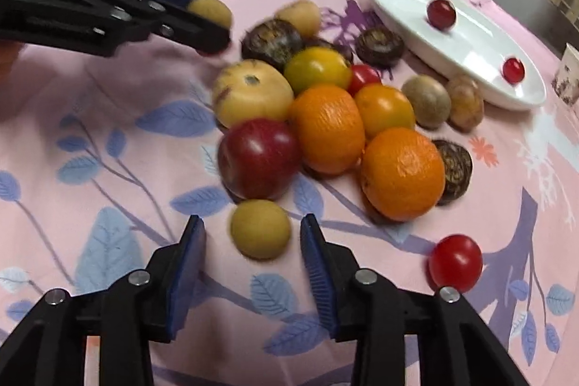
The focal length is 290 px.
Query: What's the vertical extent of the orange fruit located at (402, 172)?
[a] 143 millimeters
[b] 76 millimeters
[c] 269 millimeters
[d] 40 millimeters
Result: d
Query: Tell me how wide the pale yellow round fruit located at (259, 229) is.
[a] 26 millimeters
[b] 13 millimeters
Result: a
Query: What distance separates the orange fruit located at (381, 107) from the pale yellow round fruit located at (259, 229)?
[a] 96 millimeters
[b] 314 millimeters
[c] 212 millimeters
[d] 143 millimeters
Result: a
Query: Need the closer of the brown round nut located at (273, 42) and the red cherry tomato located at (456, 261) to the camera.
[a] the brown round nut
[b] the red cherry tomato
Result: b
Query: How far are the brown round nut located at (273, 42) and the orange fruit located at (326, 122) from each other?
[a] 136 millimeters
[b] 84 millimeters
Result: b
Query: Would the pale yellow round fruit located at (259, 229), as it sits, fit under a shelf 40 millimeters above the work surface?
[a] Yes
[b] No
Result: a
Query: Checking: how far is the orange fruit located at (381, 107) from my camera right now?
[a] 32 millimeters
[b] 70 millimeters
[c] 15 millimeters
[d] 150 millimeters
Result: d
